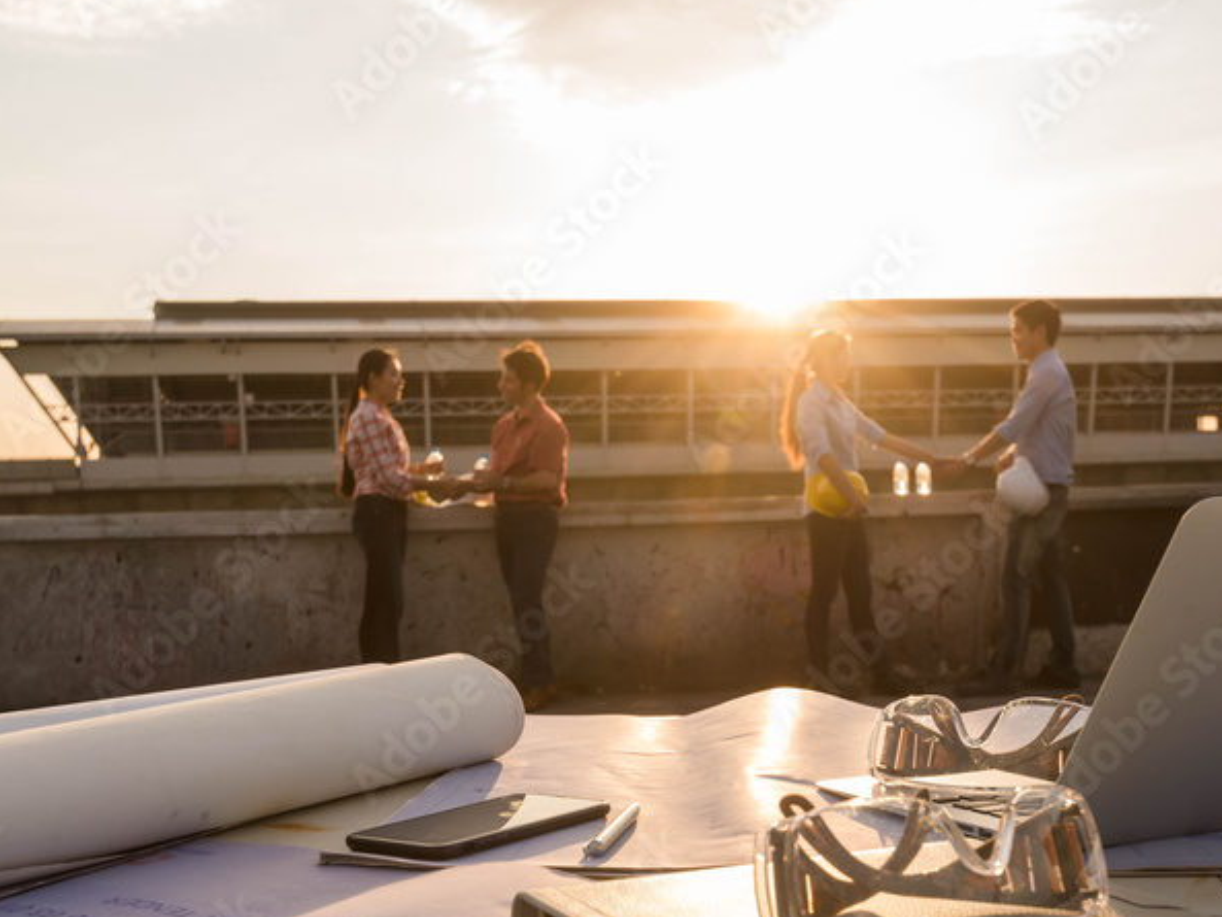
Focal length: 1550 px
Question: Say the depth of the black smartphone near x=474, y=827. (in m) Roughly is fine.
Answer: ~0.69 m.

